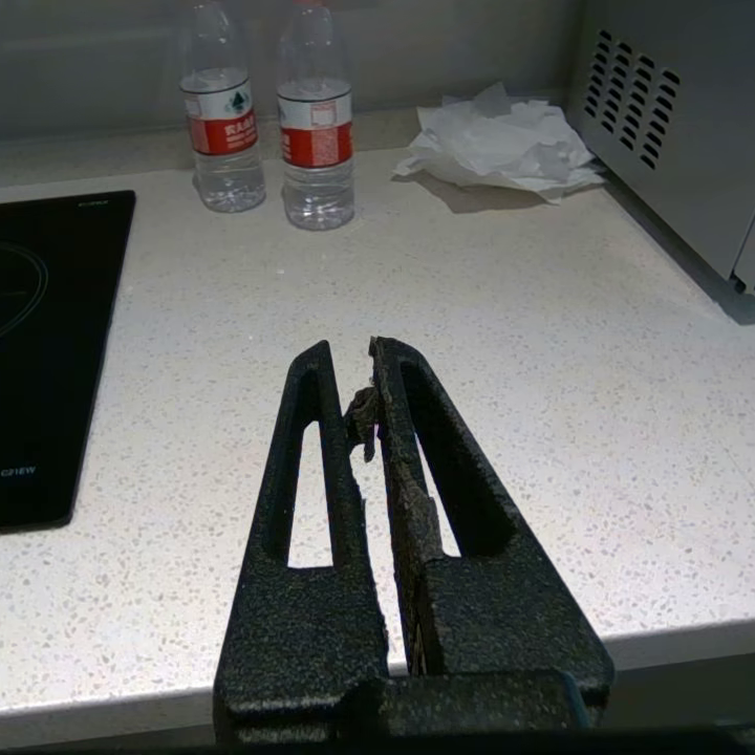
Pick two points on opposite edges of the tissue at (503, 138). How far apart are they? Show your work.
Real span ≈ 17.2 cm
Edge pixels: (421, 124), (591, 154)
Apparent span = √((591 − 421)² + (154 − 124)²) = 173 px
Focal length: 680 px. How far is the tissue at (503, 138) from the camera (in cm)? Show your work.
Distance from the camera = focal length × real span / apparent span = 680 × 17.2 / 173 = 67.6 cm
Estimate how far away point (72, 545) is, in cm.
37.5
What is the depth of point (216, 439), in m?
0.430
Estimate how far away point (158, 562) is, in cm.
36.4
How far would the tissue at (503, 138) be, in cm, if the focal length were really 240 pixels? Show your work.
Distance from the camera = focal length × real span / apparent span = 240 × 17.2 / 173 = 23.9 cm
